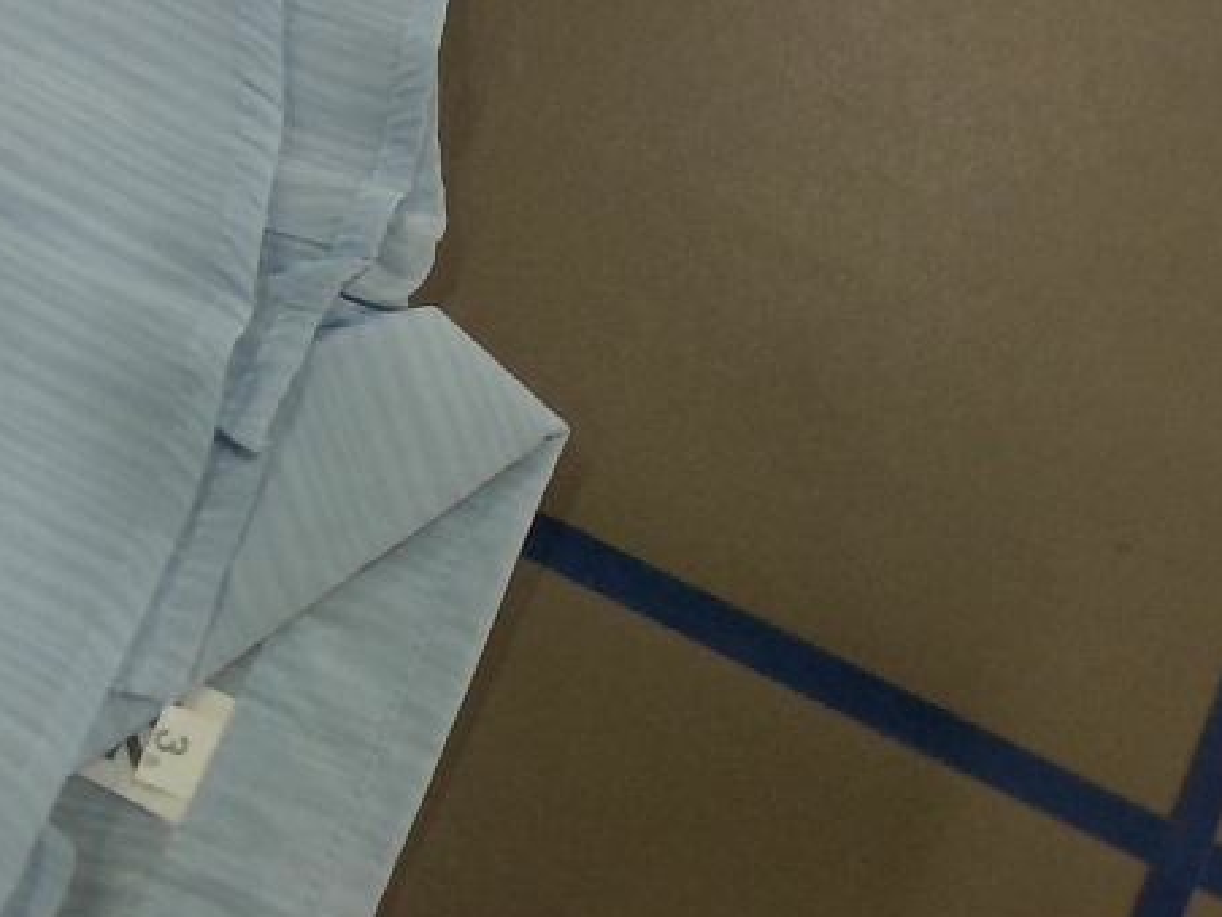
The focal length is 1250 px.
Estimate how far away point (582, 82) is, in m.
0.264
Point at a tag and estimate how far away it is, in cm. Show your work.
Pixel: (155, 766)
Edges: (131, 799), (184, 699)
Size in pixels = sqrt((184 - 131)**2 + (799 - 699)**2) = 113 px
Real size ~ 2.1 cm
Distance = focal length * real size / size in pixels = 1250 * 2.1 / 113 = 23.2 cm
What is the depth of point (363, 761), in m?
0.242
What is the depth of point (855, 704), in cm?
25.2
